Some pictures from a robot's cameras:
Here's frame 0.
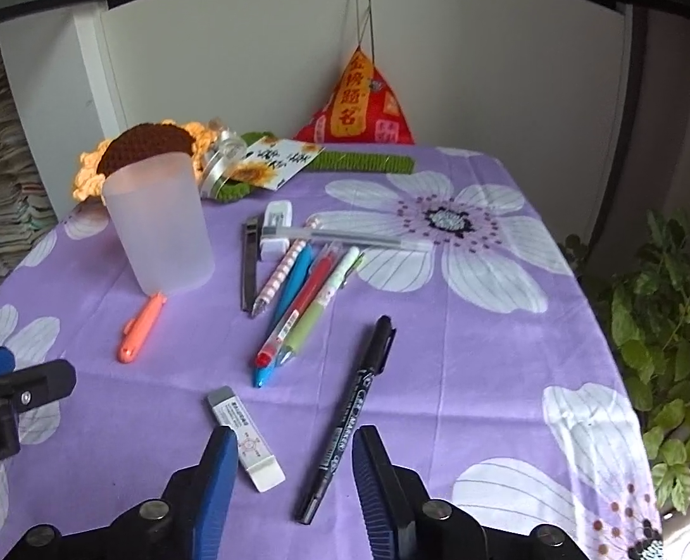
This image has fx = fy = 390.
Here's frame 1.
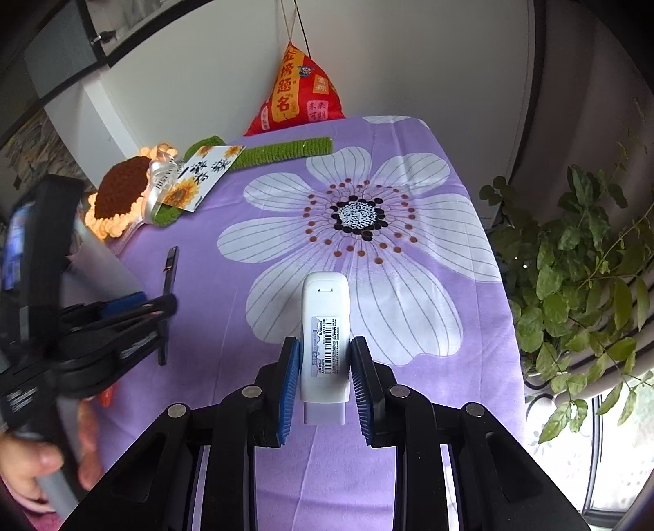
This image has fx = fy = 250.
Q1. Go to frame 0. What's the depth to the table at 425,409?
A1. about 205 mm

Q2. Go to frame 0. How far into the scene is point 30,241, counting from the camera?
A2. about 928 mm

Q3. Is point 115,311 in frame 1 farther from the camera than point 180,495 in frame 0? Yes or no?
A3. yes

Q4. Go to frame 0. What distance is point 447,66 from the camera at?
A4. about 634 mm

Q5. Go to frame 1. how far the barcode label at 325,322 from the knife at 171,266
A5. about 192 mm

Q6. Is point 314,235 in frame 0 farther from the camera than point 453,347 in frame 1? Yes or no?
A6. yes

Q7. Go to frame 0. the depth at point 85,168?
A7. about 416 mm

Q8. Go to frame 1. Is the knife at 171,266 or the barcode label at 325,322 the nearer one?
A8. the barcode label

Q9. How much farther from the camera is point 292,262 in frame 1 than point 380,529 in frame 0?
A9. 124 mm

